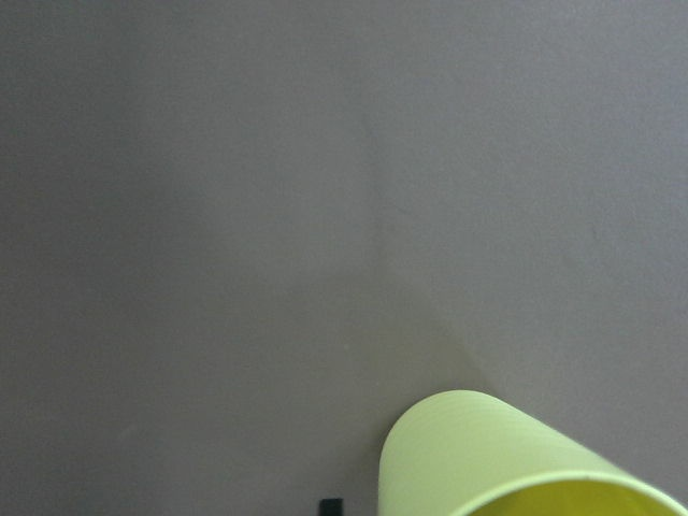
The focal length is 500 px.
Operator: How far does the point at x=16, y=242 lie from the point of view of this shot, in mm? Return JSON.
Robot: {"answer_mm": 174}
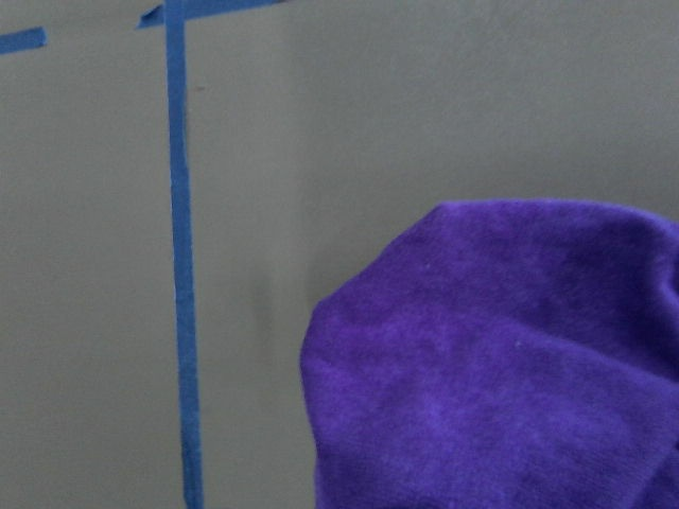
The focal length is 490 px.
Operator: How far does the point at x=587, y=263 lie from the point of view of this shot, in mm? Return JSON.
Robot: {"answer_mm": 170}
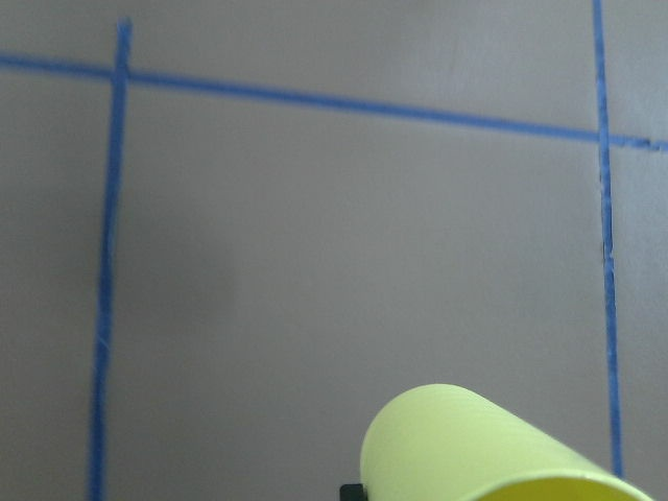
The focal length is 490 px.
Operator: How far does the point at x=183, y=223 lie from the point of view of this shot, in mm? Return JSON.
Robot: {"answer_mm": 368}
